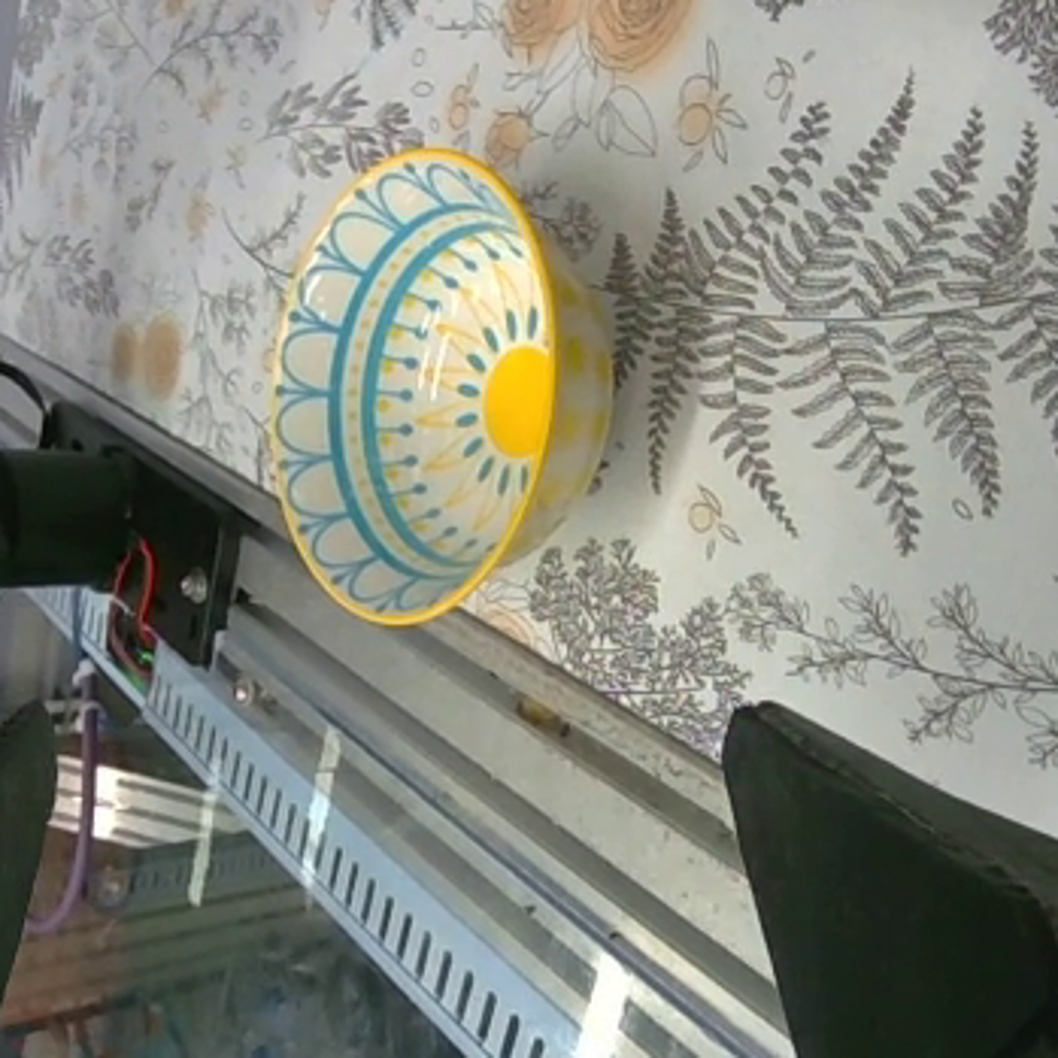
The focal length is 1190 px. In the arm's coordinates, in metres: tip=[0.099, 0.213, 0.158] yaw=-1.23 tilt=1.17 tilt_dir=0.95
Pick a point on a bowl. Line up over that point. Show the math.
Bowl: at (441, 380)
Where the gripper would land: (1001, 648)
Error right in the picture: about -0.162 m
Error up in the picture: about 0.071 m
Picture right, in the arm's axes = (cos(yaw), sin(yaw)) = (cos(-1.23), sin(-1.23)) = (0.334, -0.942)
Picture up, in the arm's axes = (-sin(yaw), cos(yaw)) = (0.942, 0.334)
Move = error right * picture right + error up * picture up = -0.162 * (0.334, -0.942) + 0.071 * (0.942, 0.334) = (0.013, 0.176) m
New position = tip + move = (0.099, 0.213) + (0.013, 0.176) = (0.112, 0.389) m
Distance to move = sqrt(0.013^2 + 0.176^2) = 0.176 m
Lined up before the move (within 0.02 m)? 0.176 >= 0.02, so no
